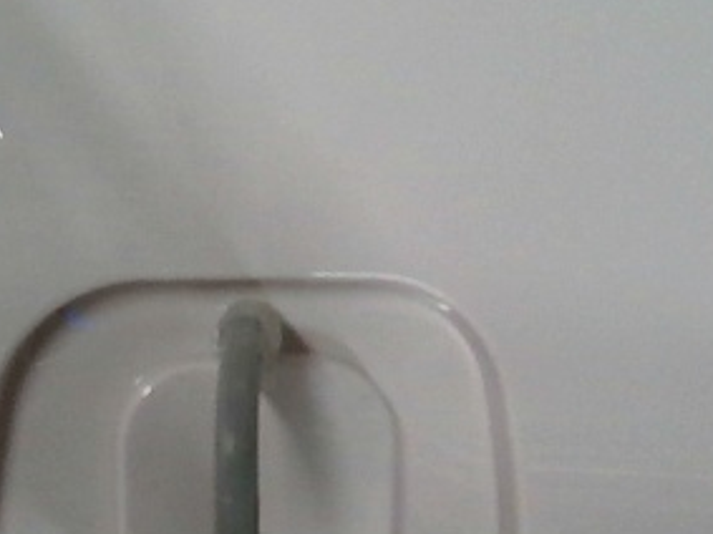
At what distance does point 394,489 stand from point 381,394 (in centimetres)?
1.8

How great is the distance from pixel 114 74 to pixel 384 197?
0.168 ft

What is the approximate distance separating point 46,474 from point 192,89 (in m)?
0.073

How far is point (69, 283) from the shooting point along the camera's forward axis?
0.549ft

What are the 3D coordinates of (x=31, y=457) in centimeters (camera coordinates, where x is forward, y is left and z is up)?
(16.9, 5.8, -3.4)

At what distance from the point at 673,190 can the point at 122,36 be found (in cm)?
10.3

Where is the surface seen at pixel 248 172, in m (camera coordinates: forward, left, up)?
(0.172, 0.019, 0.016)

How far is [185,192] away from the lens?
17.1cm

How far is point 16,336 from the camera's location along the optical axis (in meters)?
0.166

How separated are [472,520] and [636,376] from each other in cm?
4.1

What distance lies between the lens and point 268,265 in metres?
0.175

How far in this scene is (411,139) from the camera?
0.176 metres

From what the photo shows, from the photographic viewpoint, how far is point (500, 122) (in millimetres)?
179

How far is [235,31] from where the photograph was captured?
0.170 meters

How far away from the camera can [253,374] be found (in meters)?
0.161

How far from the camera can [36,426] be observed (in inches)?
6.66

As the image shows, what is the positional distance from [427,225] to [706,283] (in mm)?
55

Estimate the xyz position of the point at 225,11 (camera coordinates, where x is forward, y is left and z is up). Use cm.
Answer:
(16.9, 2.2, 4.3)
